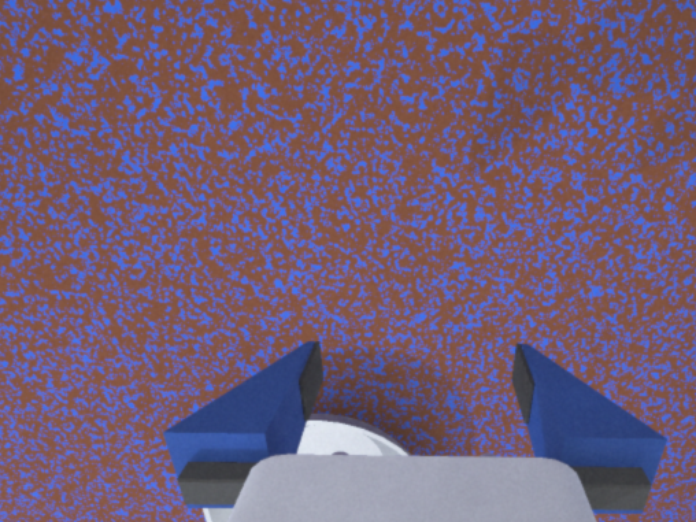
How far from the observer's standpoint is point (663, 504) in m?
0.259

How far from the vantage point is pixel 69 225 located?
0.247m

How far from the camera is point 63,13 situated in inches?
8.23

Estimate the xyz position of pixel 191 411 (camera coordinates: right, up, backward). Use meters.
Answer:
(-0.095, -0.097, -0.282)

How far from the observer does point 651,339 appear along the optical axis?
0.217 metres

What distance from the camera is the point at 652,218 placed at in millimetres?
194

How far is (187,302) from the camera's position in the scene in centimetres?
25.3

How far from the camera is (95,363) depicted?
0.278 m

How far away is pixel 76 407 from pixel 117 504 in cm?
8.6

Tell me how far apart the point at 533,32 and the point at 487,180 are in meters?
0.068

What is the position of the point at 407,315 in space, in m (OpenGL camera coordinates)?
(0.037, -0.032, -0.236)

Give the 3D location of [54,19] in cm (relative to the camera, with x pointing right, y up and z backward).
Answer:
(-12.4, 10.5, -21.1)

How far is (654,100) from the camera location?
0.176m

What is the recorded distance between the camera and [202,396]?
0.277 m
